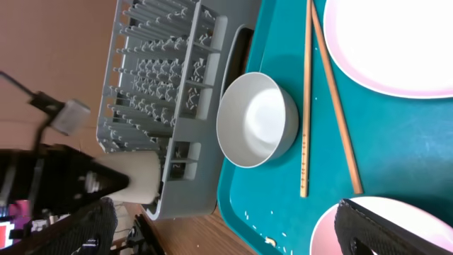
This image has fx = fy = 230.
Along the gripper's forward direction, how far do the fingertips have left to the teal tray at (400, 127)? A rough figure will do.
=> Estimated 5 inches.
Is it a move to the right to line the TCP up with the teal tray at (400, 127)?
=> yep
